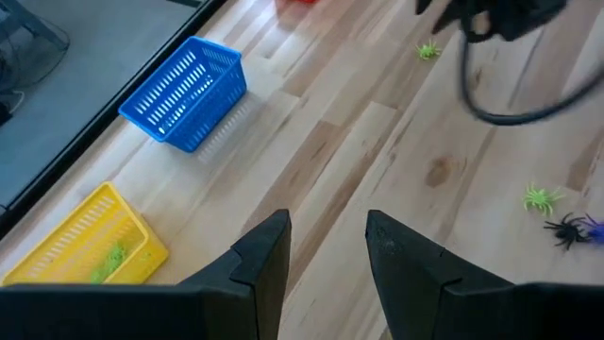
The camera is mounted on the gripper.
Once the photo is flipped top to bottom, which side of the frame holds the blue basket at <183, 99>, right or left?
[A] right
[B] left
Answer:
[B] left
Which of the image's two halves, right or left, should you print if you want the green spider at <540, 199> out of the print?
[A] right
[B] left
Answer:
[B] left
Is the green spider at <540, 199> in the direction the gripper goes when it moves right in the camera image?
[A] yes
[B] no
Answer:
[A] yes
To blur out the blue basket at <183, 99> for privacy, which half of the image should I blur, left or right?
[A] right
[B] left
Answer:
[B] left
